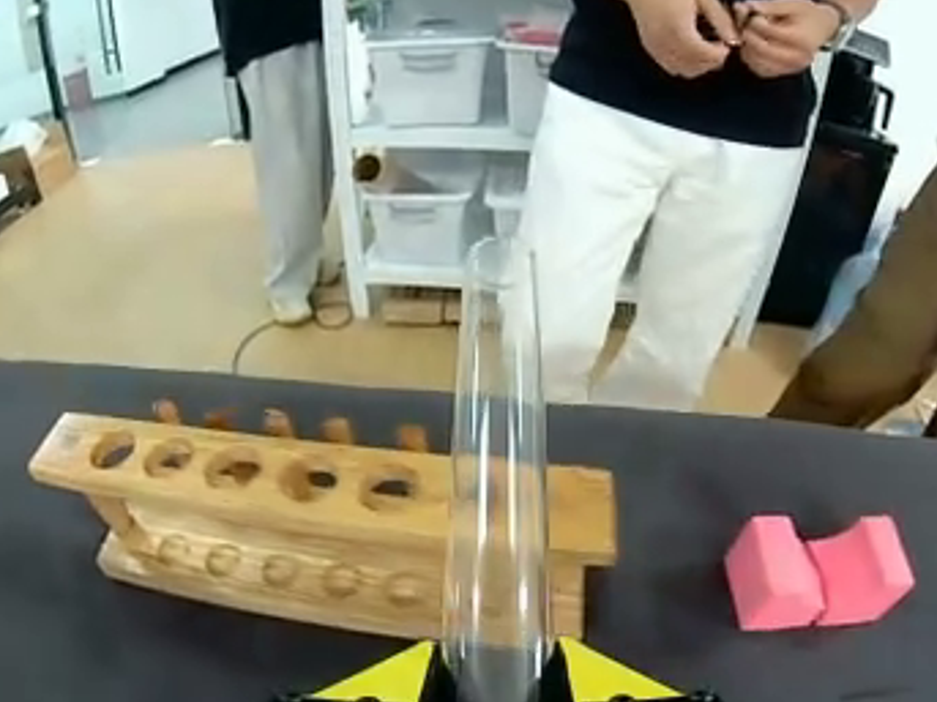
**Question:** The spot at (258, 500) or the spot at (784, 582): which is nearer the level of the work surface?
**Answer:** The spot at (784, 582).

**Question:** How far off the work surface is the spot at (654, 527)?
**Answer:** Approximately 0.000 m.

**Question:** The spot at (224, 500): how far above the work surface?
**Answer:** Approximately 0.084 m.

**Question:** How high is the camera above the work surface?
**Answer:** Approximately 0.237 m.

